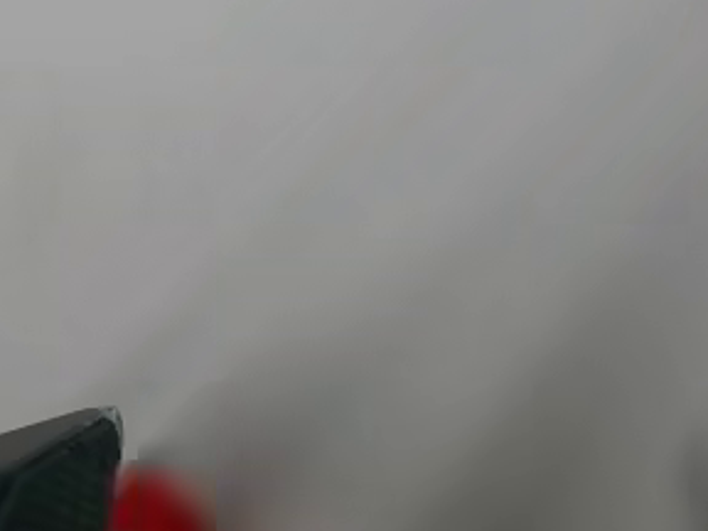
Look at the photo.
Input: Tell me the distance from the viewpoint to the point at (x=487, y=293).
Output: 152 mm.
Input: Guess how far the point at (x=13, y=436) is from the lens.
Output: 89 mm.
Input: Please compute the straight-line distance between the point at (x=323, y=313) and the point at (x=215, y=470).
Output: 31 mm.
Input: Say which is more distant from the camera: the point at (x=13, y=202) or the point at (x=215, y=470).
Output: The point at (x=13, y=202).
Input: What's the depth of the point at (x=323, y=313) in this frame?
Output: 148 mm.
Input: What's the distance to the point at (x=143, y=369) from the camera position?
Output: 139 mm.
